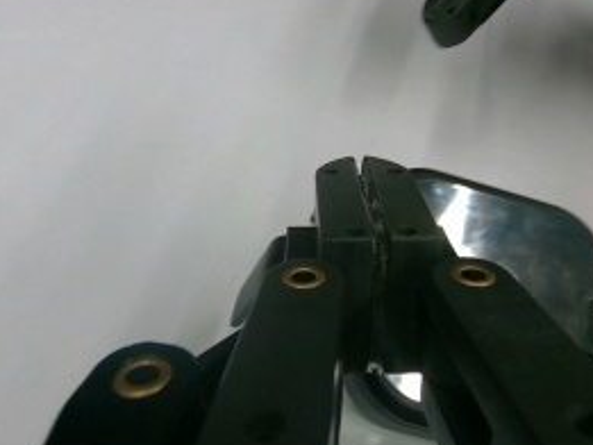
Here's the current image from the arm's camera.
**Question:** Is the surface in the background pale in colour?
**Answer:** Yes, it is.

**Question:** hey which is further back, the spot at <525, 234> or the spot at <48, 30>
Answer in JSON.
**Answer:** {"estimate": "spot at <48, 30>"}

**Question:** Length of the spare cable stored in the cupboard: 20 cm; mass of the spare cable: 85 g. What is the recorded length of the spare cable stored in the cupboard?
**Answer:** 20 cm

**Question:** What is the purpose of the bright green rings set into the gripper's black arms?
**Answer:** The rings on the black arms are brass-coloured rather than bright green, and they appear to line the holes at the joints.

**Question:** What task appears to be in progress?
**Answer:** The gripper appears to be positioned at a shiny, dark-rimmed object, possibly to handle it, although the exact task is unclear.

